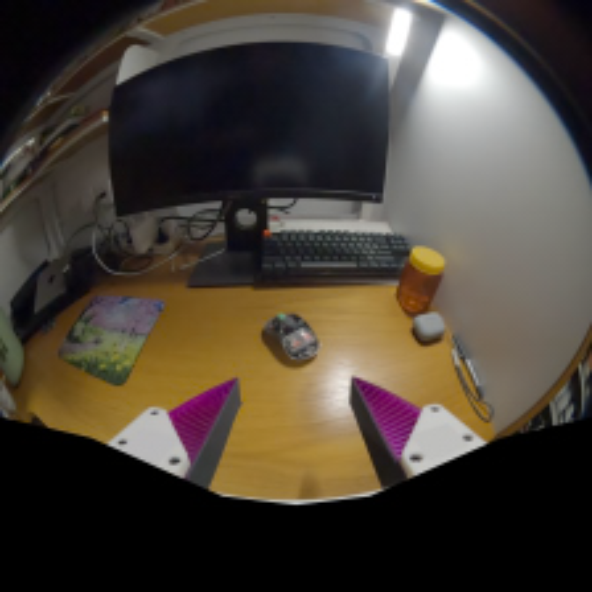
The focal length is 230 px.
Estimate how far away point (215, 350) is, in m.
0.354
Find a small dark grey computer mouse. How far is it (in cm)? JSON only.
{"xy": [292, 336], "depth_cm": 34.4}
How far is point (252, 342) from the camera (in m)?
0.371
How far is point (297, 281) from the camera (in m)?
0.483
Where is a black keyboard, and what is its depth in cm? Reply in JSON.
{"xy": [289, 255], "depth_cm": 47.5}
